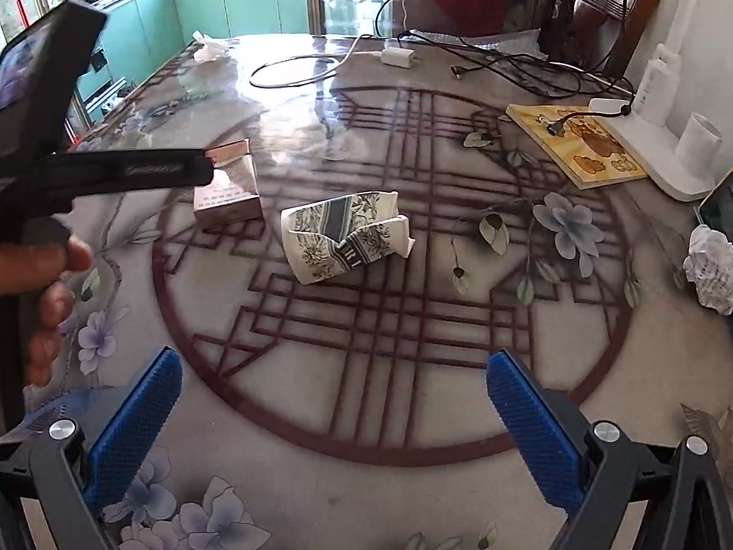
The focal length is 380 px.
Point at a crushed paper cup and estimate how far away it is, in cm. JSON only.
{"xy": [334, 236], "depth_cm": 24.8}
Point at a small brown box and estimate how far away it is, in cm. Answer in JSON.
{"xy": [229, 200], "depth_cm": 29.3}
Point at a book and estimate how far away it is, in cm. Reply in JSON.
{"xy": [586, 153], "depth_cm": 34.8}
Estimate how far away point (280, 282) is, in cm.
26.6
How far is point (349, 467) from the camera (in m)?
0.182
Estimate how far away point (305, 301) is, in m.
0.256
